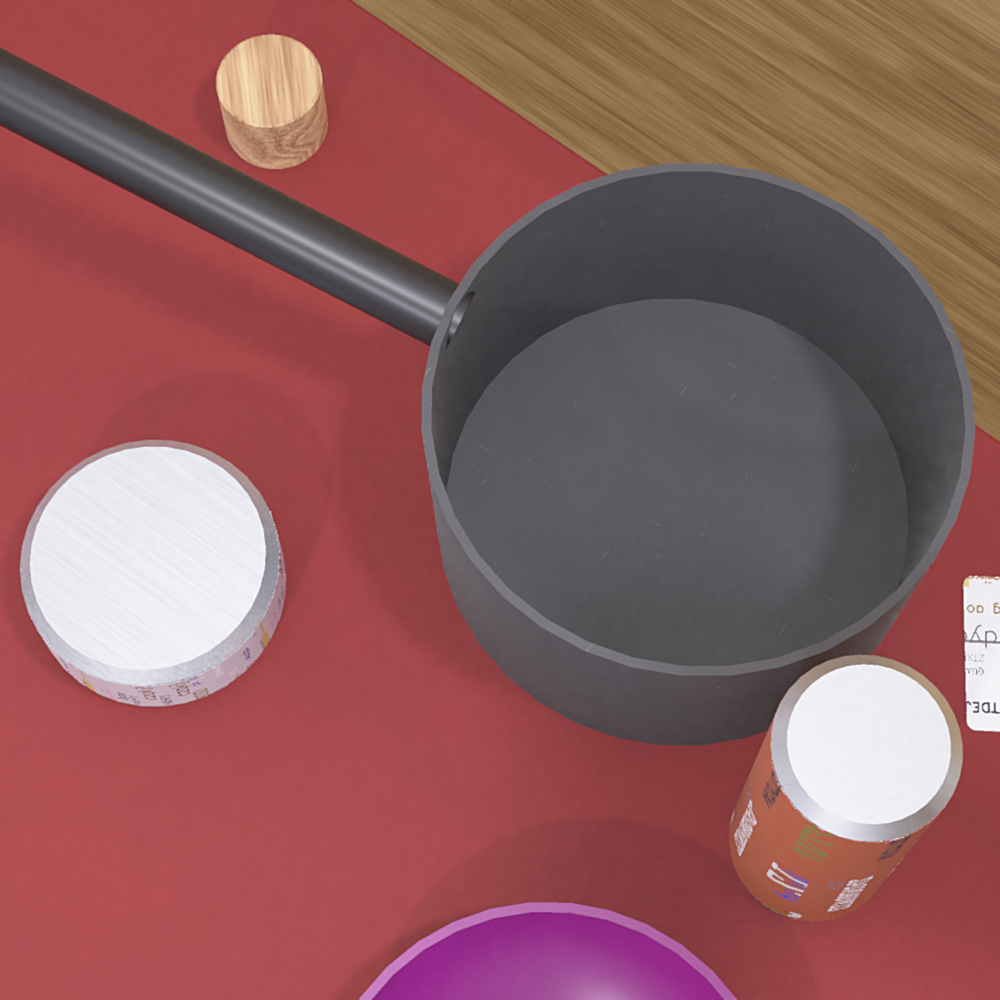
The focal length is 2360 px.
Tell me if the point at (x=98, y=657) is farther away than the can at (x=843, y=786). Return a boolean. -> true
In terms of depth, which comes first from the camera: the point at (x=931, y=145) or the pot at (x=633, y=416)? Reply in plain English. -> The pot at (x=633, y=416), it seems.
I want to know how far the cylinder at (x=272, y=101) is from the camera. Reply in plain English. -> Approximately 0.831 m.
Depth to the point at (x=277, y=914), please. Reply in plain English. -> The camera is 0.767 m from the point at (x=277, y=914).
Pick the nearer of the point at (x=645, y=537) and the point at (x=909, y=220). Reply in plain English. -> The point at (x=645, y=537), by the look of it.
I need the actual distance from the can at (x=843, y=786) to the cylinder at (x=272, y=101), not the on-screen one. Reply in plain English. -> The distance is about 0.336 m.
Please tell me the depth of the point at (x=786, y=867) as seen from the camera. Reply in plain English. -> That's 0.704 m.
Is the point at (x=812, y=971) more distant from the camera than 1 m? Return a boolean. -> false
